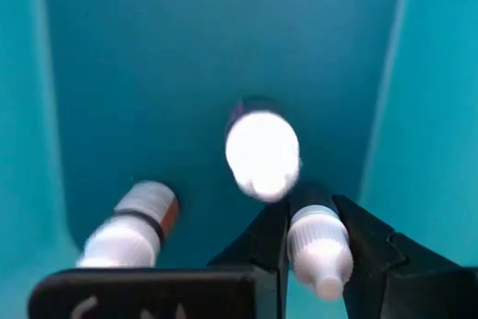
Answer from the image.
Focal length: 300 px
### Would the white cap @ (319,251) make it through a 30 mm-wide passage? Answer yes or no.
Yes.

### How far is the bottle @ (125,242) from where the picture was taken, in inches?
About 2.9 in from the camera.

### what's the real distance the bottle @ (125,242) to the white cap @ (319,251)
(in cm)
~4.8 cm

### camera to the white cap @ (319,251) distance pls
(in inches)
I'd say 2.6 in.

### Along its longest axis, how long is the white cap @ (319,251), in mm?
close to 24 mm

